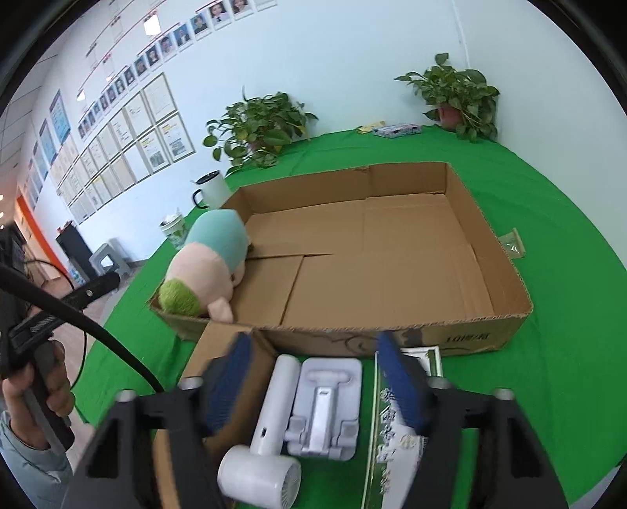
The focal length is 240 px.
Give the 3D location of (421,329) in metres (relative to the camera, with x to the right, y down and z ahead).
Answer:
(0.086, 0.046, 0.176)

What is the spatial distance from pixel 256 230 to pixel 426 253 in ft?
1.099

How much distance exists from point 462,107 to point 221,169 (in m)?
1.403

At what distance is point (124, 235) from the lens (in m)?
1.991

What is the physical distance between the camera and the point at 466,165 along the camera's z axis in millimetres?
535

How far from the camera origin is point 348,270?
0.340 m

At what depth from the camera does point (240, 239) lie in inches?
13.60

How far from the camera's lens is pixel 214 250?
0.304m

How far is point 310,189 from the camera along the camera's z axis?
498 millimetres

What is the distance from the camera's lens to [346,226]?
0.422 meters

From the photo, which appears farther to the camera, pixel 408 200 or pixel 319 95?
pixel 319 95

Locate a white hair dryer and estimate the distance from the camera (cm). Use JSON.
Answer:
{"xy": [266, 442], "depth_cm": 15.2}

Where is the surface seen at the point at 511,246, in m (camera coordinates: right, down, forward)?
(0.323, -0.043, 0.294)

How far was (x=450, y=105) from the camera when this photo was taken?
0.727 m

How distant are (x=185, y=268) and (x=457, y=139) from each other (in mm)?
1025

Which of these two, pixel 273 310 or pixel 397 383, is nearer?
pixel 397 383

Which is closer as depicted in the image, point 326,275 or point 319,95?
point 326,275

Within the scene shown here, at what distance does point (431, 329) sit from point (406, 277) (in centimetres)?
13.7
